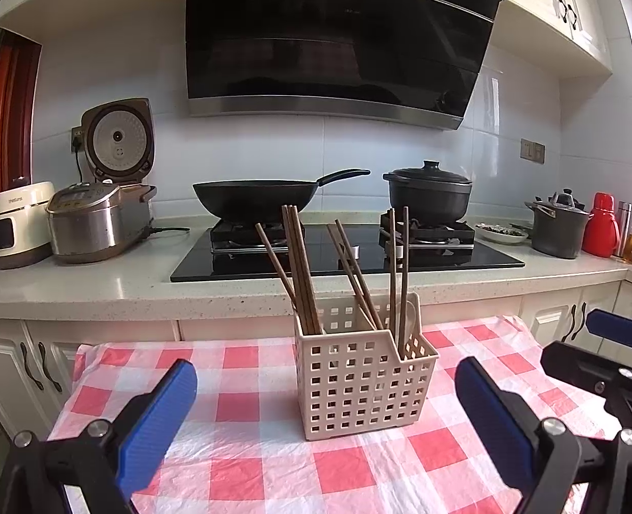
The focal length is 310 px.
Work out how far the cream slotted basket at (363, 385) is from the camera's viewpoint. Answer: Around 0.301 meters.
What's the camera's distance to the lidded black pot at (430, 191)? Answer: Around 0.730 meters.
how far the lidded black pot at (430, 191) from the black wok at (256, 196) Answer: Around 0.414 meters.
How far is the cream slotted basket at (363, 385) away from pixel (325, 245)? Answer: Around 0.497 meters.
1 meter: is the black wok at (256, 196) farther than that from the camera? Answer: Nope.
What depth would a depth sensor at the camera report for pixel (87, 381)? Answer: Around 0.368 meters.
depth from camera for pixel (374, 499) Answer: Around 0.237 meters.
In three-dimensional space, how far apart are pixel (374, 499) and pixel (181, 120)? Answer: Around 1.094 meters.
